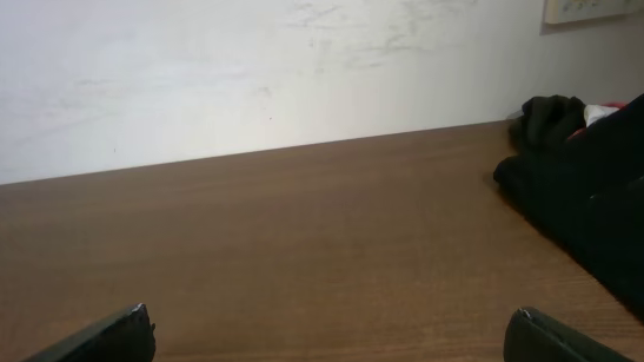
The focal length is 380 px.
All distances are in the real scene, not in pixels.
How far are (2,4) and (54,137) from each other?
0.193m

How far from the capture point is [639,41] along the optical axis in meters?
0.576

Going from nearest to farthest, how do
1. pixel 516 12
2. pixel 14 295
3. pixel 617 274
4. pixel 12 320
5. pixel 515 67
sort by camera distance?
pixel 617 274 < pixel 12 320 < pixel 14 295 < pixel 516 12 < pixel 515 67

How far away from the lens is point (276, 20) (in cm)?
54.7

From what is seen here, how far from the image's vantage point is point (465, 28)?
0.561m

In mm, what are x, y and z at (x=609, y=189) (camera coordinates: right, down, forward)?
(288, 8, 374)

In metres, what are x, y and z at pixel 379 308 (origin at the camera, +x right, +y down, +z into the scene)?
(0.048, 0.106, 0.315)

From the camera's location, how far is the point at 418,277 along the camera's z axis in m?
0.341

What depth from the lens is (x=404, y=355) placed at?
0.898 feet

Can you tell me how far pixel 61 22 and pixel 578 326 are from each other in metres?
0.697

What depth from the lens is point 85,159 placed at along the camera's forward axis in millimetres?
636

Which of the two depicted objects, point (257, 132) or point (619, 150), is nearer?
point (619, 150)

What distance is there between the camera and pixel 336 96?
60.0cm

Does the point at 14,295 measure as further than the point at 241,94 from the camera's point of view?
No

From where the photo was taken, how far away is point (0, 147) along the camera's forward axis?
2.044 ft

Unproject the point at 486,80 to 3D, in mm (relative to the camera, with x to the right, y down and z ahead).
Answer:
(260, -158, 597)

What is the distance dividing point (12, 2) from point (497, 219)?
683 mm

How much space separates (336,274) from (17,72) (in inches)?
22.34

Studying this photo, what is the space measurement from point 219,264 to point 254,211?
0.320ft

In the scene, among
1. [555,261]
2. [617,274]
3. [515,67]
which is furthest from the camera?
[515,67]

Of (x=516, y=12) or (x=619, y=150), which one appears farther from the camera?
(x=516, y=12)

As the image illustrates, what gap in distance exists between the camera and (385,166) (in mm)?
536

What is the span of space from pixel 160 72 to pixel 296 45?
207 millimetres
